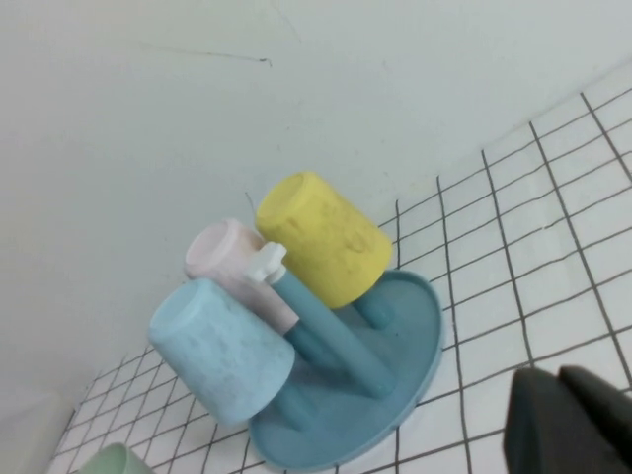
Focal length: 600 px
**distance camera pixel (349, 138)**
Somewhere near 56.7cm.

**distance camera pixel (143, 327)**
Somewhere near 74.5cm.

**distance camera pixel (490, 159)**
Somewhere near 53.8cm.

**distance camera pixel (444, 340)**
Somewhere near 42.3cm.

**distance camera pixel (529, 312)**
Somewhere near 39.2cm.

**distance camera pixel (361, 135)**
Somewhere near 56.4cm.

